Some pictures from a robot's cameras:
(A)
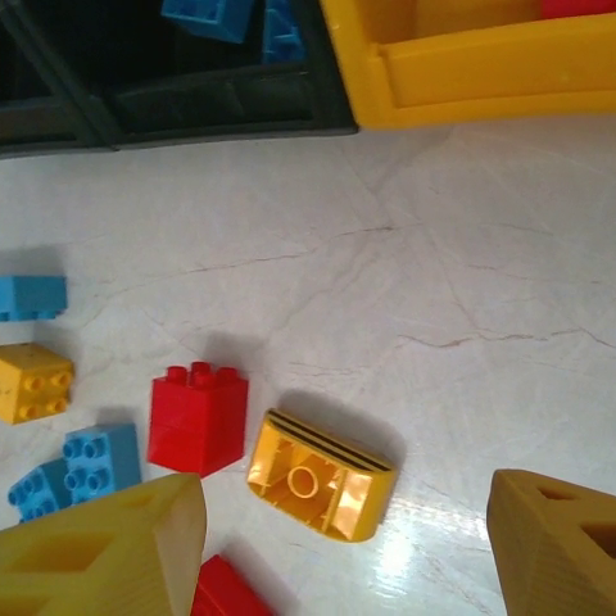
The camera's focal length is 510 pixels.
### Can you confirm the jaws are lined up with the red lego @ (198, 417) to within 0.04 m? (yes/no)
No

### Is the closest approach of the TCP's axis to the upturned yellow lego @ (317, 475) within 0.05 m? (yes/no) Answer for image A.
No

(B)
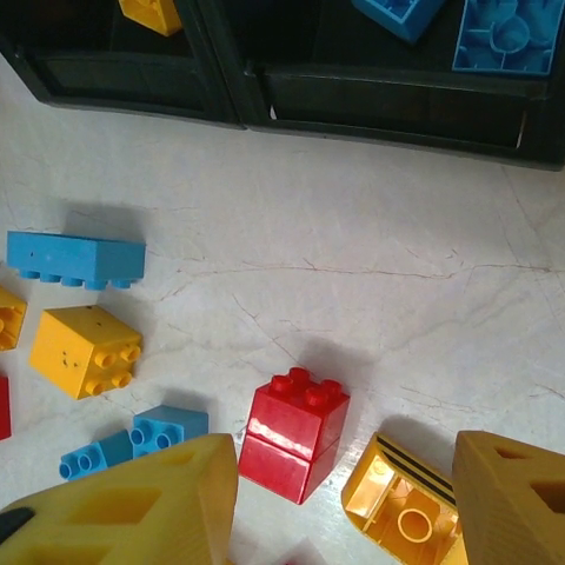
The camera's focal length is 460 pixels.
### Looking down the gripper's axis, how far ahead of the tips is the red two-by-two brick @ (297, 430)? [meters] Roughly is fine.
Approx. 0.07 m

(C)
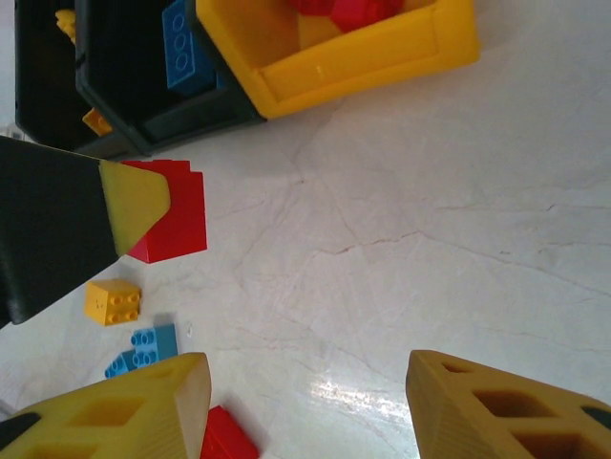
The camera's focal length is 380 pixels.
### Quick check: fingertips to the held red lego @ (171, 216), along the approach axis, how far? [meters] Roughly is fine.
Approx. 0.08 m

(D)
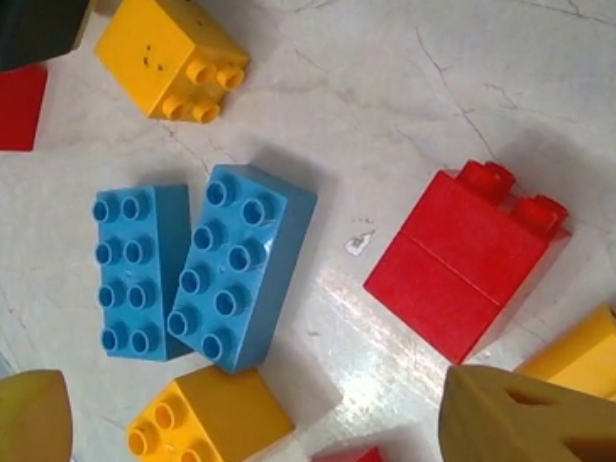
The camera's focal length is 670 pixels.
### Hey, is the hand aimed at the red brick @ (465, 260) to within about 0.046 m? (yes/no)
No

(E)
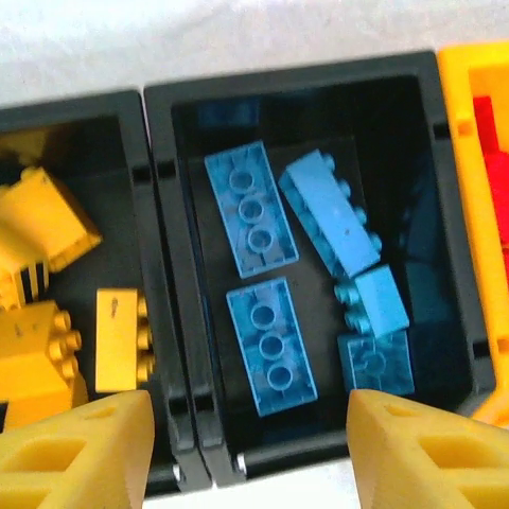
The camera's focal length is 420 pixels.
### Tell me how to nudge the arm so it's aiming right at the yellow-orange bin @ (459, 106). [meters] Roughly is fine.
0.09 m right; 0.05 m up

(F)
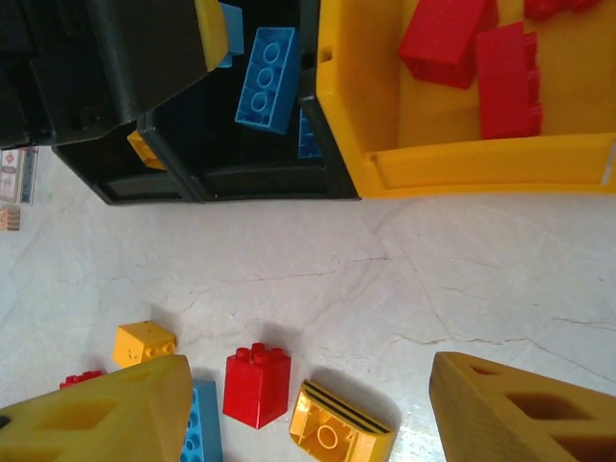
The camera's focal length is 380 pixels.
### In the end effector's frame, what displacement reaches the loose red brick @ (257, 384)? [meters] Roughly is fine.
0.03 m left; 0.12 m down; 0.10 m forward

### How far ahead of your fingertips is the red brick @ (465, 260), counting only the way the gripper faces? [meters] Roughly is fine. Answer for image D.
Approx. 0.07 m

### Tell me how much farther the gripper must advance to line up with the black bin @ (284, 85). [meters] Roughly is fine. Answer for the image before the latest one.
Approx. 0.11 m

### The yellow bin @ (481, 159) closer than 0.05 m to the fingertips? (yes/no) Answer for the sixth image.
No

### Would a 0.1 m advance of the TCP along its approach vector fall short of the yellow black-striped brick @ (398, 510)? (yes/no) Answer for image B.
No

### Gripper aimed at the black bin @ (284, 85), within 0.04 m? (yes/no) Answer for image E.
No

